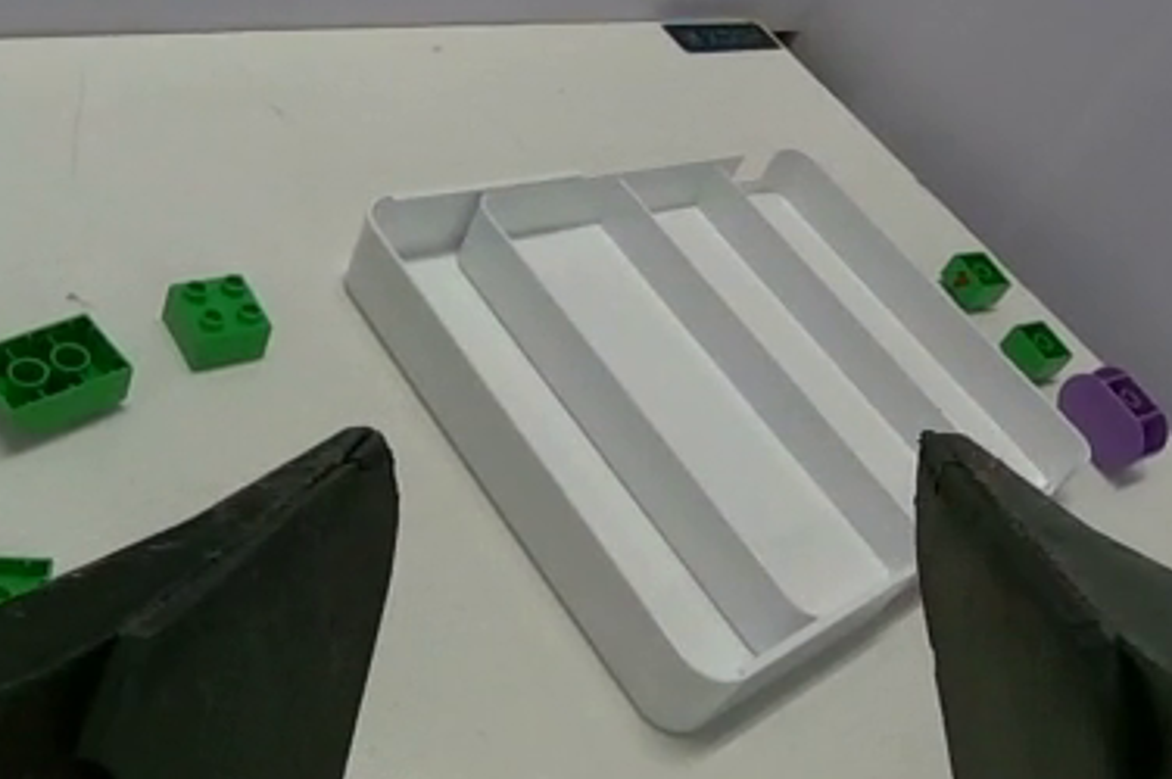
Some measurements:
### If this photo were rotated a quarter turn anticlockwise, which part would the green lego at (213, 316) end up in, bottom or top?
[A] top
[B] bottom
[B] bottom

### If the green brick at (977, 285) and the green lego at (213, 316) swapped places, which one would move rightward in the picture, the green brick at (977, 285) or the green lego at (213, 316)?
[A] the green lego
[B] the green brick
[A] the green lego

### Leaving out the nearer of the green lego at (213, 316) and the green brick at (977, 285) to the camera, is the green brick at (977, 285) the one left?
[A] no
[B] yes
[B] yes

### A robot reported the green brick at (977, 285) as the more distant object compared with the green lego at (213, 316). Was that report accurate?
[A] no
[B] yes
[B] yes

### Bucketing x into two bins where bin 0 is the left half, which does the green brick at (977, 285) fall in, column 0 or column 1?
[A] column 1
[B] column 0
[A] column 1

